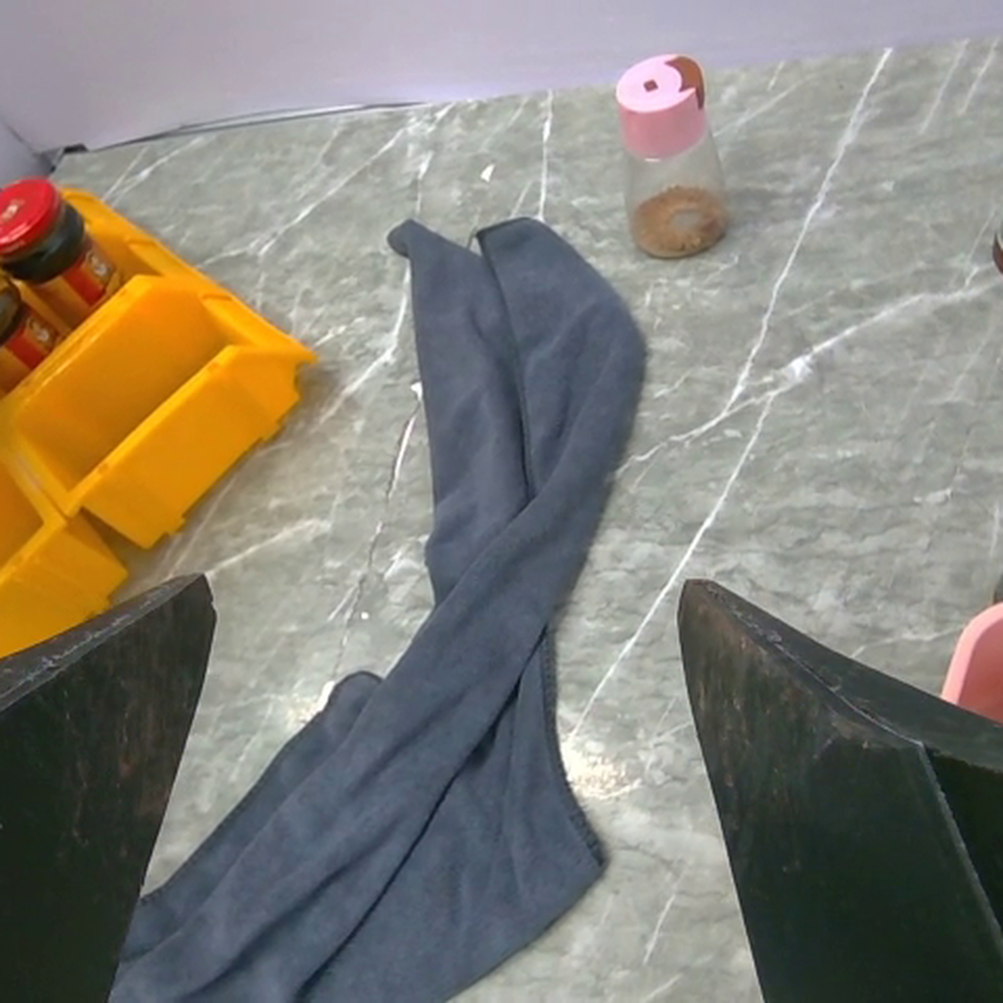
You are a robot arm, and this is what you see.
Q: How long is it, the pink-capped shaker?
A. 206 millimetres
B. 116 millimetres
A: B. 116 millimetres
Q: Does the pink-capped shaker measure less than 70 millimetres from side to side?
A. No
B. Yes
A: B. Yes
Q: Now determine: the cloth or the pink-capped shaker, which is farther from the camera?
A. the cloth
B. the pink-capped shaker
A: B. the pink-capped shaker
